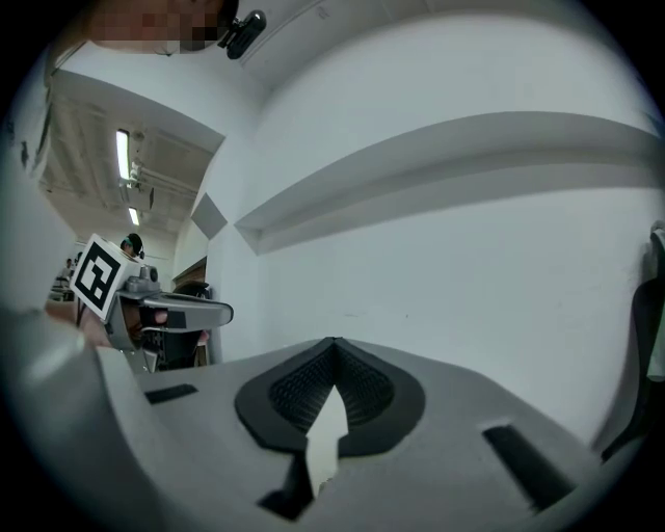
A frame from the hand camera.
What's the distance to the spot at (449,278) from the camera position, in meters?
0.360

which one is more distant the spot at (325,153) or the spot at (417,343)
spot at (325,153)

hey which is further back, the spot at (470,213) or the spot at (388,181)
spot at (388,181)

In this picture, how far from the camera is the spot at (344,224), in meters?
0.568

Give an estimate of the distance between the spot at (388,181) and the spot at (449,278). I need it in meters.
0.373

